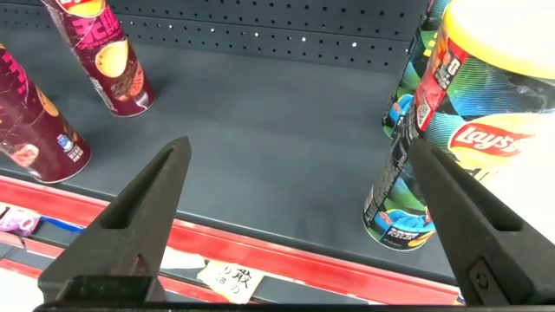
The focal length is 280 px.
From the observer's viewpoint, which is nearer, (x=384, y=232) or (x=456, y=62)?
(x=456, y=62)

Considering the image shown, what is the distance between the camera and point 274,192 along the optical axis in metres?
0.298

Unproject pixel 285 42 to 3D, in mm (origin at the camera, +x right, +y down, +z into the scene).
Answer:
(16, -173, 432)

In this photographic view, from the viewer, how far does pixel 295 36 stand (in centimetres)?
42.1

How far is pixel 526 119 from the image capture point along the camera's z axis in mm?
116

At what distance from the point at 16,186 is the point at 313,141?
35.2 cm

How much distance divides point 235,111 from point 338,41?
18.1 cm

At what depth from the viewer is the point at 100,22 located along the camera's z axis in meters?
0.289

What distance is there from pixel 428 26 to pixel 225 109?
0.249 m

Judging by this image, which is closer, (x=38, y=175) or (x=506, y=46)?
(x=506, y=46)

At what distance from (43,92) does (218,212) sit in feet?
1.193

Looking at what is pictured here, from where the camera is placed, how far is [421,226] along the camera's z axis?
209 mm

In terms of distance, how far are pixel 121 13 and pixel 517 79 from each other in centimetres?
54.5

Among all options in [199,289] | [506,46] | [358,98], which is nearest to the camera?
[506,46]

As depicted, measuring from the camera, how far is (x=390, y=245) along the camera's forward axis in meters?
0.252

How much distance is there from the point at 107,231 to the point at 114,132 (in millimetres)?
344

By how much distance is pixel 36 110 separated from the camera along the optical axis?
0.885 ft

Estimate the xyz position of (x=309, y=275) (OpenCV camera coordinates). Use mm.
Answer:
(32, 112, 269)

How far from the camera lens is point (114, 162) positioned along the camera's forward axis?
1.100ft

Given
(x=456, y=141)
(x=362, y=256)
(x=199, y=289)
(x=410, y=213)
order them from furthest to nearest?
(x=199, y=289) > (x=362, y=256) > (x=410, y=213) > (x=456, y=141)

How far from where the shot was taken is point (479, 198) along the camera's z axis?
0.085 metres

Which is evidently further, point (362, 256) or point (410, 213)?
point (362, 256)

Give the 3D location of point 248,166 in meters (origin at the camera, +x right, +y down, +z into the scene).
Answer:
(-0.030, 0.012, 0.321)
